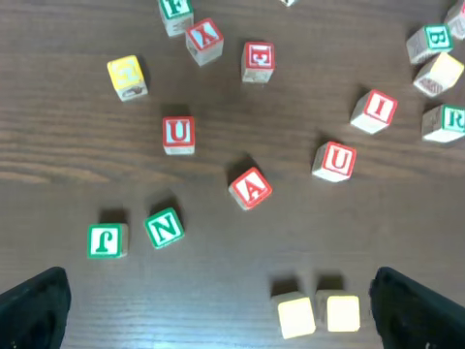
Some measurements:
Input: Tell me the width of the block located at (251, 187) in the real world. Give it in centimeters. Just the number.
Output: 3
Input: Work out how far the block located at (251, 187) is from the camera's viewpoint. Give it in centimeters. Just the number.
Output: 30
